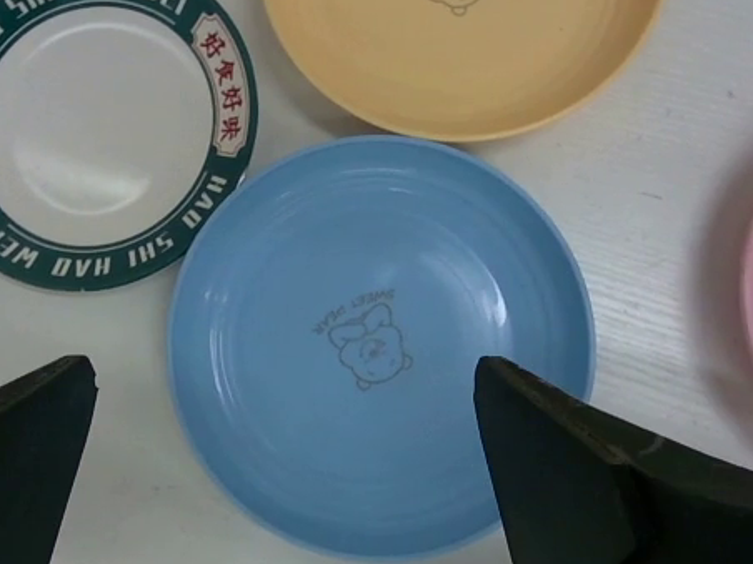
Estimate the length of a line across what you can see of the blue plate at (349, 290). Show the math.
True size ≈ 19.5 cm
Edges: (251, 513), (495, 172)
Size in pixels = √((495 - 251)² + (513 - 172)²) = 419 px
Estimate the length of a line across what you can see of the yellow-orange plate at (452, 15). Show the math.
True size ≈ 18.6 cm
Edges: (270, 16), (655, 16)
Size in pixels = 655 - 270 = 385 px
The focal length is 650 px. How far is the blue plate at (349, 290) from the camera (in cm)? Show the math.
Depth = focal length × true size / size in pixels = 650 × 19.5 / 419 = 30.3 cm
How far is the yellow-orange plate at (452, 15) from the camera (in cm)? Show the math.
Depth = focal length × true size / size in pixels = 650 × 18.6 / 385 = 31.4 cm
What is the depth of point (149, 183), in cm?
33.7
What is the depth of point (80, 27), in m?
0.346
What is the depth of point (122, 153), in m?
0.340
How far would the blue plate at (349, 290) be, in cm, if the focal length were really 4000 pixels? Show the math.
Depth = focal length × true size / size in pixels = 4000 × 19.5 / 419 = 186.2 cm
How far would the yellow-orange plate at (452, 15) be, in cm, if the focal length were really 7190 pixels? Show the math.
Depth = focal length × true size / size in pixels = 7190 × 18.6 / 385 = 347.4 cm
